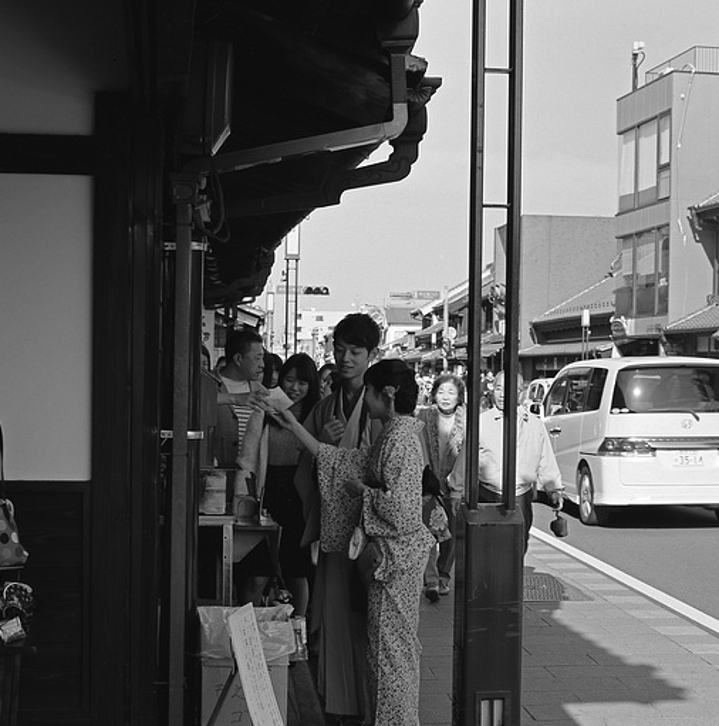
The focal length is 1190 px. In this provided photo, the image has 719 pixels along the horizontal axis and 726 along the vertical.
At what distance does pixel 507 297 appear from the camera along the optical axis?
4.57m

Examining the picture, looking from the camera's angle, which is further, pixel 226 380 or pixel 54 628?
pixel 226 380

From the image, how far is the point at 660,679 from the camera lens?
22.9 ft

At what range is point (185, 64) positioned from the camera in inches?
150

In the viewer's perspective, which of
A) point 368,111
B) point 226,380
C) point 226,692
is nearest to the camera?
point 226,692

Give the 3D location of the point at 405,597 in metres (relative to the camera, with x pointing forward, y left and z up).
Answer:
(5.32, -0.21, -1.05)

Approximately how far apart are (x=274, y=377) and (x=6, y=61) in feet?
34.9

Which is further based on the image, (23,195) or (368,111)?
(368,111)

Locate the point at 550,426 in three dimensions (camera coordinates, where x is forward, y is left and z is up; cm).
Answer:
(1584, -253, -85)

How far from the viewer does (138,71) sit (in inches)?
159

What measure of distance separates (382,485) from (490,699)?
125 centimetres

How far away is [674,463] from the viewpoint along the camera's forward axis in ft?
45.1

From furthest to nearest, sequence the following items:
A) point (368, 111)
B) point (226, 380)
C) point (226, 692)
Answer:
point (226, 380)
point (368, 111)
point (226, 692)

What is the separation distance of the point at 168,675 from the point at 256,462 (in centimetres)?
214

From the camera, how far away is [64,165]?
14.4 ft

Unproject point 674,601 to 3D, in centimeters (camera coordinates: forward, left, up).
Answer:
(953, -251, -191)

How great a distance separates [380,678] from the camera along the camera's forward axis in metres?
5.28

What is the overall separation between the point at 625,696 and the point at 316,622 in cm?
195

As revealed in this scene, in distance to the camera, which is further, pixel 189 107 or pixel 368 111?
pixel 368 111

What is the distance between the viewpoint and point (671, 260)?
38.9 meters

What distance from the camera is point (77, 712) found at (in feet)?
14.3

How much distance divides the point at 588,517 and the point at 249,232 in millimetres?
5995

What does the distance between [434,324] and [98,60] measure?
242 ft
